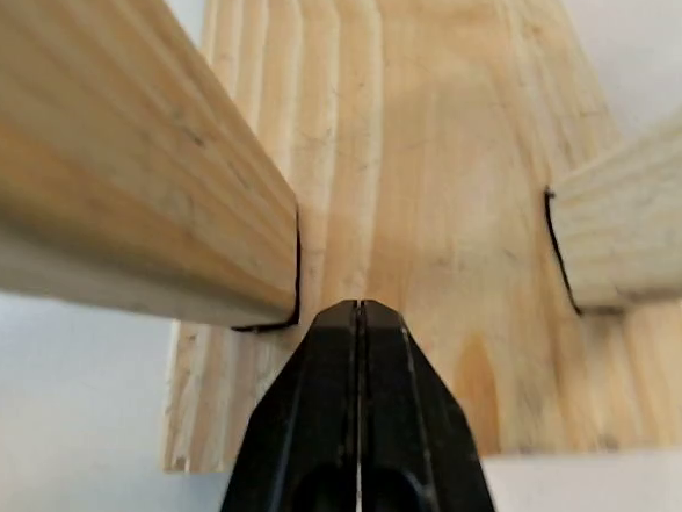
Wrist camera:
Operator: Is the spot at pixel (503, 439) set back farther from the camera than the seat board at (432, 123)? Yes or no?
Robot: No
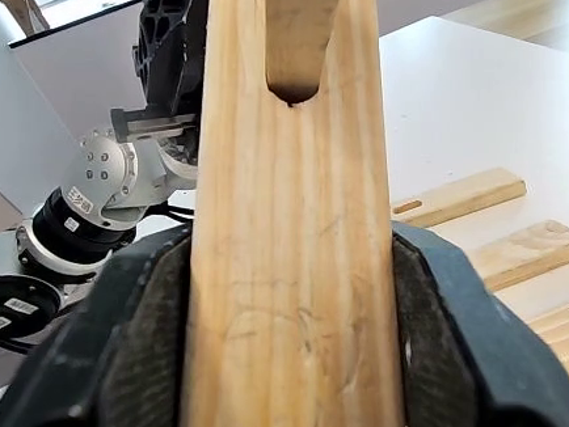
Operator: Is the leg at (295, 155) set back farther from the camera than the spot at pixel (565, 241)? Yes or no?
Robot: No
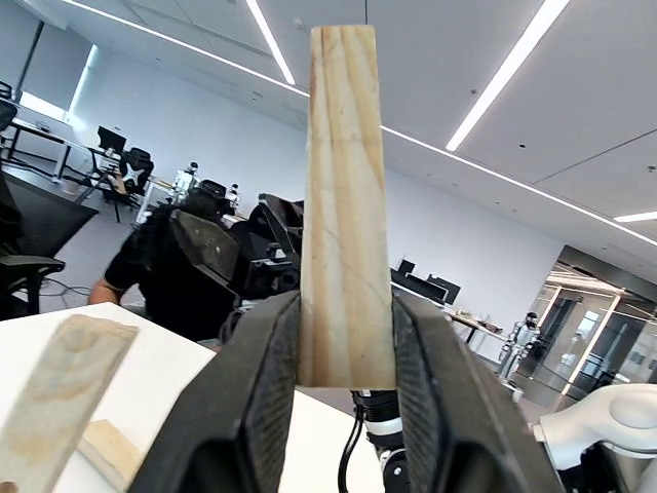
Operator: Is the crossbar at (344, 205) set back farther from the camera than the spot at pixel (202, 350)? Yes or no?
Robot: No
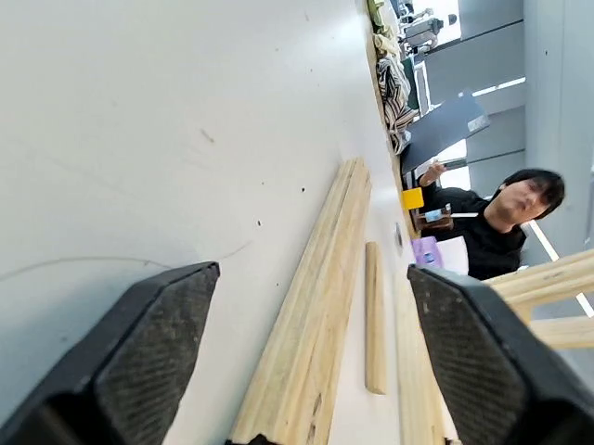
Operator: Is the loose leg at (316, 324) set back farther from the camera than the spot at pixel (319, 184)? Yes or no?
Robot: No
